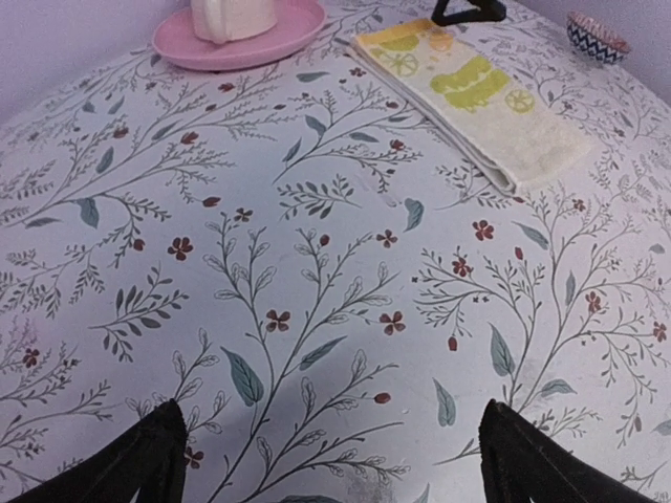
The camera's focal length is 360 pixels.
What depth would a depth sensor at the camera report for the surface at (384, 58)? 12 inches
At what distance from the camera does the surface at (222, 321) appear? 7 inches
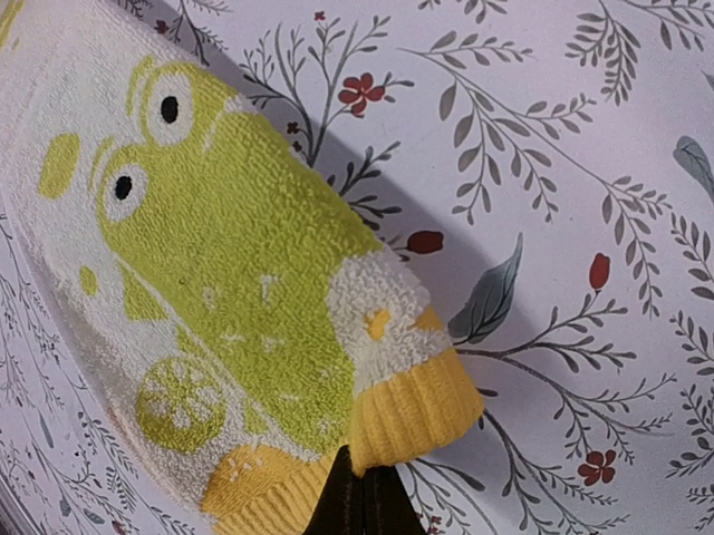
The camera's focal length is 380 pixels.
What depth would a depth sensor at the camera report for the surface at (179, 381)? 5 inches
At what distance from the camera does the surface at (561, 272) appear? 4 inches
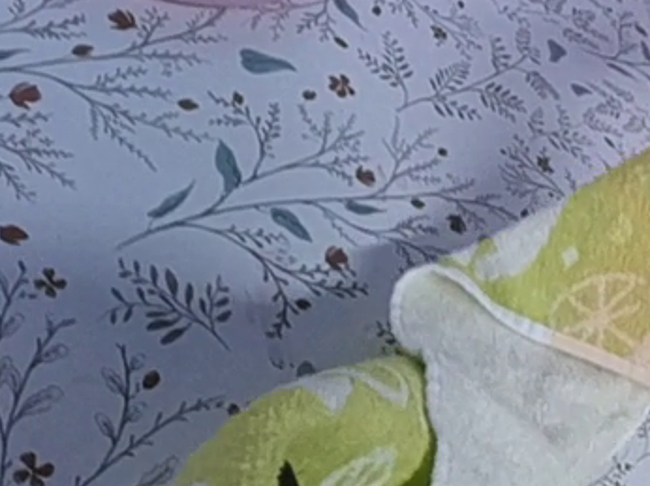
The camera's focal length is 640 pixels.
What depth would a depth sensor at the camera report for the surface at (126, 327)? 10 inches
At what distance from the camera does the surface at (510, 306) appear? 10 inches
